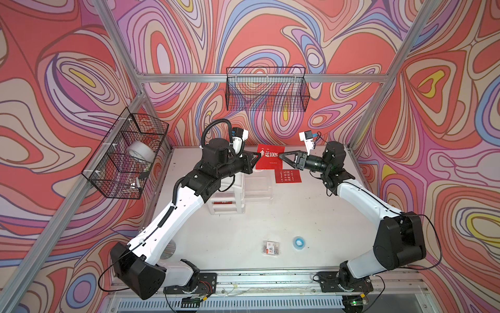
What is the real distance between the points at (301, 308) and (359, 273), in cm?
25.9
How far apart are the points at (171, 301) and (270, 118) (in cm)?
97.6
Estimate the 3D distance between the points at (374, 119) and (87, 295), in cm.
146.0
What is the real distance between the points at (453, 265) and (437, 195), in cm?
22.9
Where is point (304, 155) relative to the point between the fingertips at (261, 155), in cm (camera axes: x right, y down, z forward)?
15.3, 0.0, -0.7
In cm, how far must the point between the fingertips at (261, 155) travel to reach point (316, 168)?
21.0
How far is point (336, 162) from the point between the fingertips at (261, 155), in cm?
25.4
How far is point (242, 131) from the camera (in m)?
0.61
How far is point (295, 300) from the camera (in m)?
0.72
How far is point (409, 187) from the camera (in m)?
0.80
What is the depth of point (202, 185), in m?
0.49
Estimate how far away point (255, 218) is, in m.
0.93
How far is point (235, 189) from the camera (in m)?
0.77
